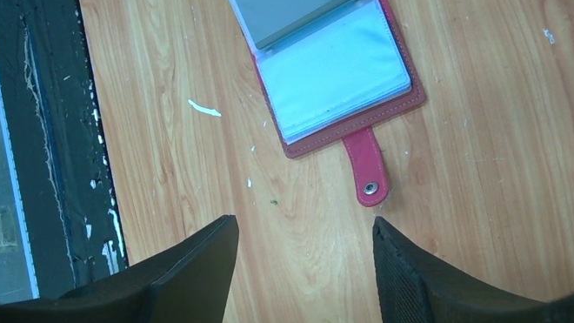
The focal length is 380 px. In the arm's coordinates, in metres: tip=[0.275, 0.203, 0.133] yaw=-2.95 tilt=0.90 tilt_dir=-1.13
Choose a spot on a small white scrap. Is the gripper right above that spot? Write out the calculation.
Small white scrap: at (212, 112)
Where the gripper would land: (358, 204)
Gap right in the picture ≈ -0.117 m
Gap up in the picture ≈ 0.071 m
Picture right, in the arm's axes = (cos(yaw), sin(yaw)) = (cos(-2.95), sin(-2.95)) = (-0.982, -0.190)
Picture up, in the arm's axes = (-sin(yaw), cos(yaw)) = (0.190, -0.982)
Move = gap right × picture right + gap up × picture up = -0.117 × (-0.982, -0.190) + 0.071 × (0.190, -0.982) = (0.128, -0.047) m
New position = tip + move = (0.275, 0.203) + (0.128, -0.047) = (0.403, 0.156) m
Length of the move = √(0.128² + (-0.047)²) = 0.136 m
Lined up (within 0.02 m)? 0.136 ≥ 0.02, so no
